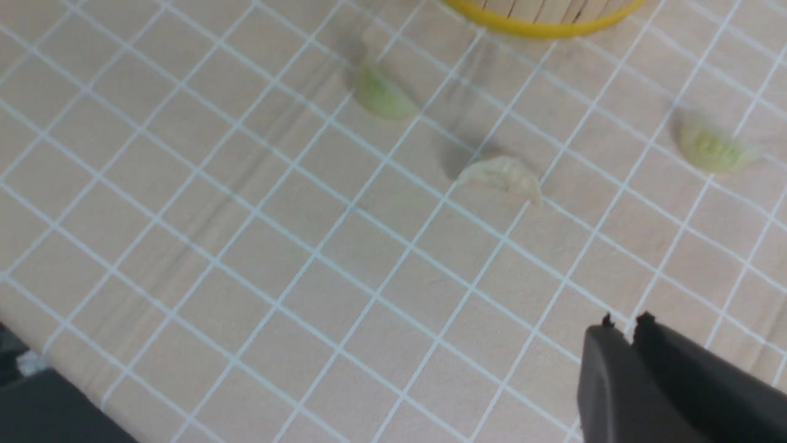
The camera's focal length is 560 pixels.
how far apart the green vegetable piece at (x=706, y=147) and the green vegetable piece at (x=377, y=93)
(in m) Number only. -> 0.229
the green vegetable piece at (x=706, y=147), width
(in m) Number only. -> 0.031
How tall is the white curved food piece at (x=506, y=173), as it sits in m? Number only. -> 0.031
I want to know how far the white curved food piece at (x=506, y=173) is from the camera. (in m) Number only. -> 0.364
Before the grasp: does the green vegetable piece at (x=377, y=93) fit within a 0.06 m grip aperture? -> yep
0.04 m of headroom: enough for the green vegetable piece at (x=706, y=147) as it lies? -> yep
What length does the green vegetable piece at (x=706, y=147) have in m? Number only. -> 0.053
